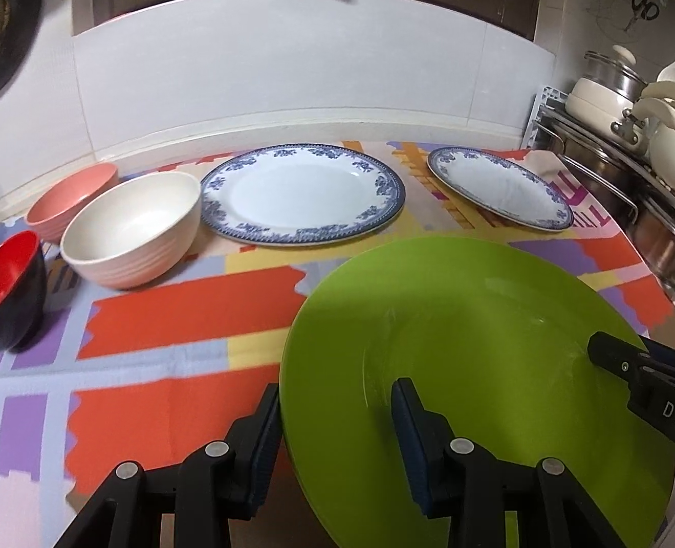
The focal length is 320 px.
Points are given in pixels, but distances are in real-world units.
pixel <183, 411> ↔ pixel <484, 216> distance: 334 millimetres
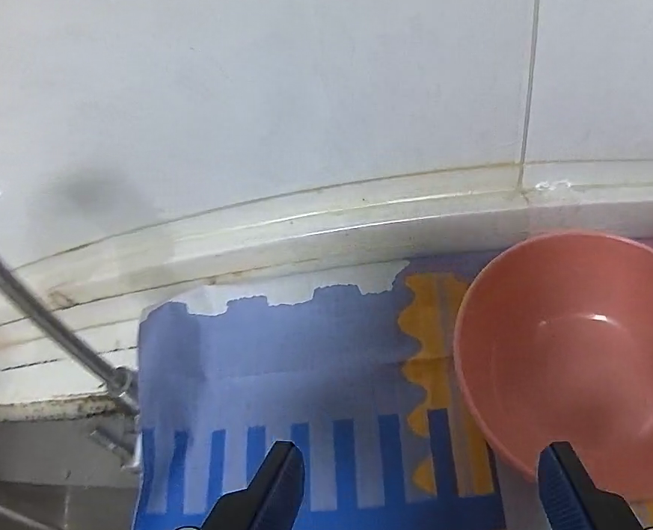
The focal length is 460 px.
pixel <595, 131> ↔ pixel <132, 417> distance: 276 millimetres
